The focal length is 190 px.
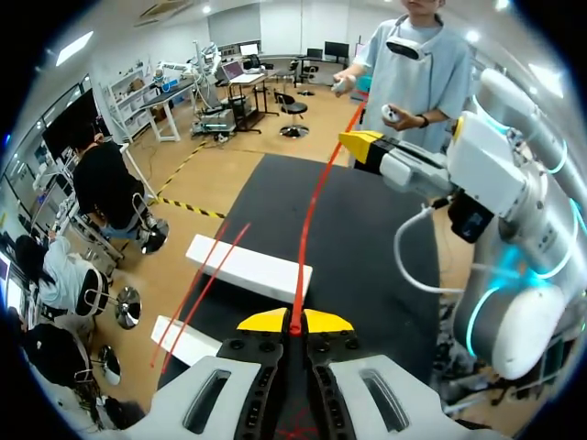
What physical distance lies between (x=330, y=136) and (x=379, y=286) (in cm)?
226.5

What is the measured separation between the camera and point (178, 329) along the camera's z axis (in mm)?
292

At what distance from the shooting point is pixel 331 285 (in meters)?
0.47

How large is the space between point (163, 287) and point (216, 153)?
161.0 cm

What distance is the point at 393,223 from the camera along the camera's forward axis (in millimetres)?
574

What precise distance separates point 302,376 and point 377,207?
54.2 cm

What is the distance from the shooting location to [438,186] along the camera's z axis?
0.13m

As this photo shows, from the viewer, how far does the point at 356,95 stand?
127.0 cm

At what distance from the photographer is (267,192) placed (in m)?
0.64

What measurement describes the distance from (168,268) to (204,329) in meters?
1.20

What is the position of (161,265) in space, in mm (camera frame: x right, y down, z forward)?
(-1116, 317, 1288)

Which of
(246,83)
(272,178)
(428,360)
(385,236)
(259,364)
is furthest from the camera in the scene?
(246,83)

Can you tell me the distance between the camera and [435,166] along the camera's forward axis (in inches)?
6.20

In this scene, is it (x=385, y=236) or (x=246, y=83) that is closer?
(x=385, y=236)

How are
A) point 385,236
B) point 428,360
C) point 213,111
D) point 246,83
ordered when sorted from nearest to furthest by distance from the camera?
point 428,360 → point 385,236 → point 246,83 → point 213,111

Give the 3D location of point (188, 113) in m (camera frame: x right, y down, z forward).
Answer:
(-2.213, -2.296, 2.973)

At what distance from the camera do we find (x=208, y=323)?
15.77 inches

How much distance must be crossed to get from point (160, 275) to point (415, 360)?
1.66 m

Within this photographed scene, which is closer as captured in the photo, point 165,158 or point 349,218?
point 349,218

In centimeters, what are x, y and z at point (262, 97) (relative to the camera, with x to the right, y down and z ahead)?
(-67.2, -246.1, 306.9)

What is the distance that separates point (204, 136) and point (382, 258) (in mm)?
2797

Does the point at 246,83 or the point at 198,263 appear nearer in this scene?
the point at 198,263

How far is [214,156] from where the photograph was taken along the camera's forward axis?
6.685 ft
